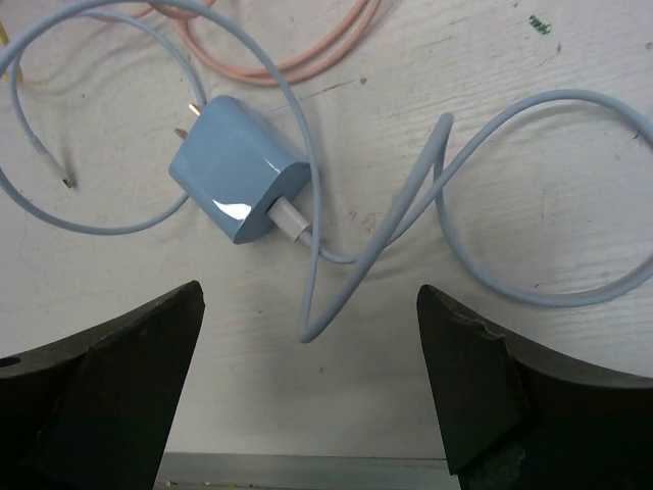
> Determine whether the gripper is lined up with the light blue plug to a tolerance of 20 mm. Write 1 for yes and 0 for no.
0
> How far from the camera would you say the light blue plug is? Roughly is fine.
150 mm
